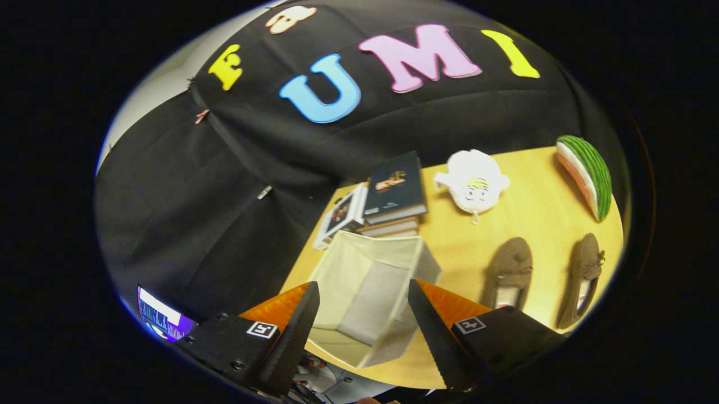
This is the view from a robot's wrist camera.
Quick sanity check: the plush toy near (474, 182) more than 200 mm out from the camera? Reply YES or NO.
YES
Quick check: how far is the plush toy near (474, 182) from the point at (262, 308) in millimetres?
463
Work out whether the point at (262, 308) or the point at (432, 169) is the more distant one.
point at (432, 169)
